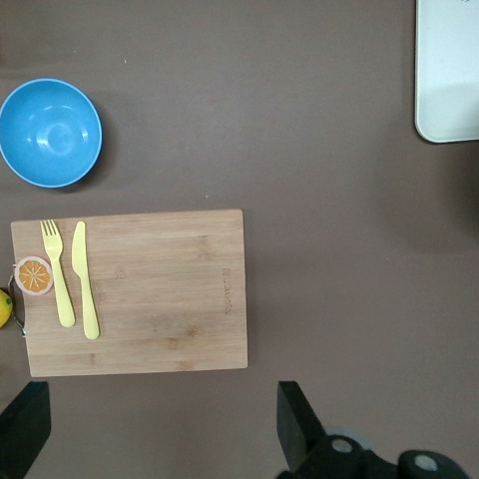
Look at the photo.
<question>Which is the smaller physical object here, the orange located at 33,273 or the cutting board located at 167,269? Format: JSON</question>
<answer>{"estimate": "orange"}</answer>
<question>The cutting board located at 167,269: which way does the orange located at 33,273 have to move to get there, right or left? Format: JSON</question>
<answer>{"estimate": "right"}</answer>
